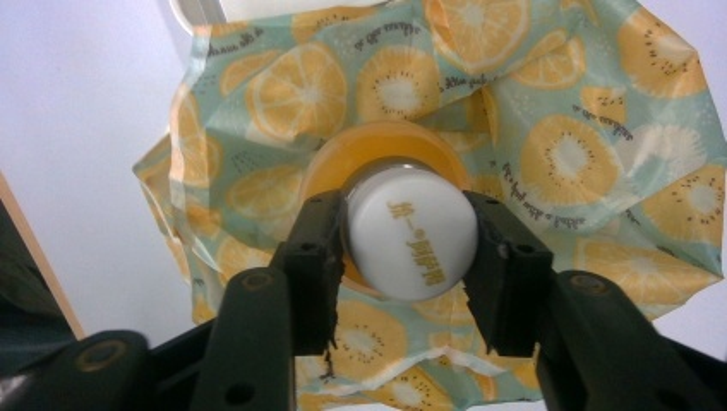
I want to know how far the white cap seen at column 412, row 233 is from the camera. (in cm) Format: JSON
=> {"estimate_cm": 8.9}
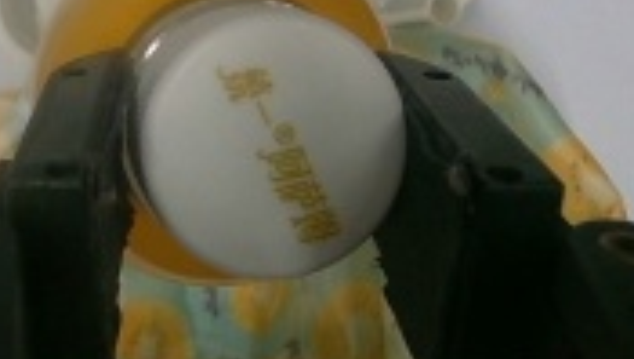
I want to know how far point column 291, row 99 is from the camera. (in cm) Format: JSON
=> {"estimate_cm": 9.1}
